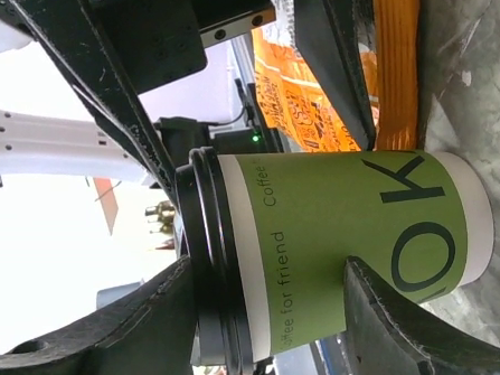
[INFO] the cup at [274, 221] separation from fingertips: 1.7 cm
